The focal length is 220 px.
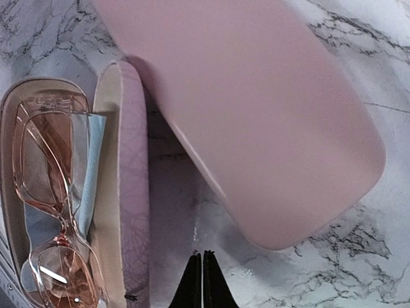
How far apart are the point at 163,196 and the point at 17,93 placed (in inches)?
4.25

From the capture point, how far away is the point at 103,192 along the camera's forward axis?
0.109m

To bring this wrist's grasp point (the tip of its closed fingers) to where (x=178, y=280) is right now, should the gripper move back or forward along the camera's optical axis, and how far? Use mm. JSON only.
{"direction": "forward", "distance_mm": 25}

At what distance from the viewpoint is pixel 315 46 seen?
6.9 centimetres

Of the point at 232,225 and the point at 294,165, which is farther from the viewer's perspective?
the point at 232,225

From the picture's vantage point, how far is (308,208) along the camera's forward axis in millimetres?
73

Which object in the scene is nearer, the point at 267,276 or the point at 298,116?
the point at 298,116

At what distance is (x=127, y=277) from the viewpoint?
0.072 meters

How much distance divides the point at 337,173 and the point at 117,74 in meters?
0.094

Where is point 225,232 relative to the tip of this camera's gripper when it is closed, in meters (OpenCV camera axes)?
(0.012, -0.009, 0.018)

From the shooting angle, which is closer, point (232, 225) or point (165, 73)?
point (165, 73)

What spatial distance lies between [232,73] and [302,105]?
0.090 feet

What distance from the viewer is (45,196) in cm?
11.1

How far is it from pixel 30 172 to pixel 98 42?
9.5 centimetres

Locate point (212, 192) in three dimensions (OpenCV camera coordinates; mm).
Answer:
(6, 21, 112)

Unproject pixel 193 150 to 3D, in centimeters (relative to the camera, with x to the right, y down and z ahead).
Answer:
(-0.2, 0.0, 8.1)

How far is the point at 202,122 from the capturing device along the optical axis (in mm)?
79

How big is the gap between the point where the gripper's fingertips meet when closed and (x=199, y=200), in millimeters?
34

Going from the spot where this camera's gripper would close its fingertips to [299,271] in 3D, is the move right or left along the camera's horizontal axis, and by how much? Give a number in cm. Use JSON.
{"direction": "right", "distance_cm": 5.5}

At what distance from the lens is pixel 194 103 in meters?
0.079

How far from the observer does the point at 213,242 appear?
0.371 ft

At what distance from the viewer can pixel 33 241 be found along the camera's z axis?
97 millimetres

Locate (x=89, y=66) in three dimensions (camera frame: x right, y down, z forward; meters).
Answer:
(-0.072, -0.056, 0.127)

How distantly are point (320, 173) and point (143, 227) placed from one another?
0.219 ft

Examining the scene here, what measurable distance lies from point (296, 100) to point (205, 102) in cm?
3.3
